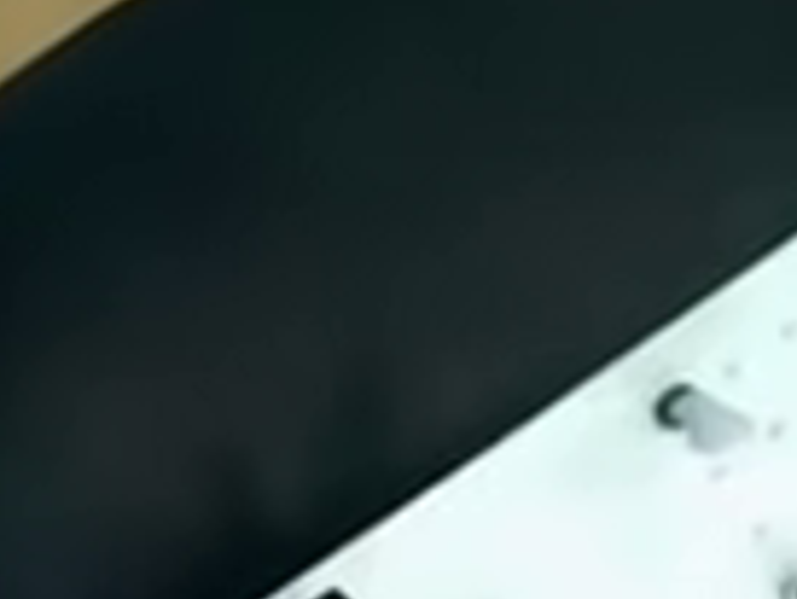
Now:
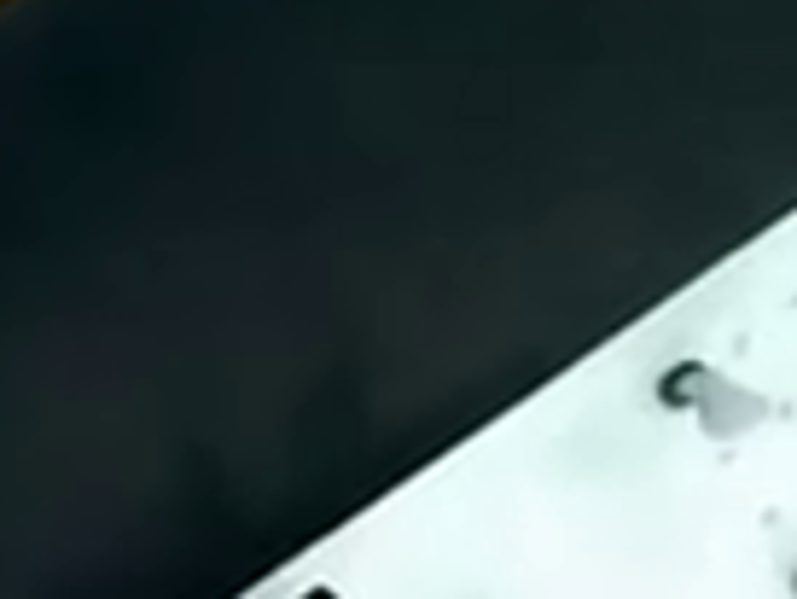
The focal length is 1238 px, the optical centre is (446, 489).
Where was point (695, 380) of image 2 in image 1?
[687, 403]
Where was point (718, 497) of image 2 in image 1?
[709, 511]
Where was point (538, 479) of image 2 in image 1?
[540, 494]
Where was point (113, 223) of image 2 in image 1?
[151, 255]
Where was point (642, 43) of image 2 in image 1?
[643, 90]
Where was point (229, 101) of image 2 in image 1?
[259, 144]
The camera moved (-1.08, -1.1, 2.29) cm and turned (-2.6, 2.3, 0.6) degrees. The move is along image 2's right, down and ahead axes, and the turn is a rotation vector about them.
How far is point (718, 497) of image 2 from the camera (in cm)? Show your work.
Same point in image 1: (709, 511)
Lens distortion: small
Corrected for the turn = (709, 511) rotated by (2.6, -2.3, -0.6) degrees = (657, 452)
Shift in x = 657 - 718 = -61 px
Pixels from centre = 657 - 446 = 211 px
Depth = (focal length * move right - pixels from centre * move ahead) / shift = (1238 * (-1.08) - 211 * 2.29) / (-61) = (-1337.04 - 483.19) / (-61) = -1820.23 / (-61) = 29.8 cm
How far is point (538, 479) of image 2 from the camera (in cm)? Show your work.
Same point in image 1: (540, 494)
Lens distortion: small
Corrected for the turn = (540, 494) rotated by (2.6, -2.3, -0.6) degrees = (490, 437)
Shift in x = 490 - 538 = -48 px
Pixels from centre = 490 - 446 = 44 px
Depth = (focal length * move right - pixels from centre * move ahead) / shift = (1238 * (-1.08) - 44 * 2.29) / (-48) = (-1337.04 - 100.76) / (-48) = -1437.8 / (-48) = 30.0 cm
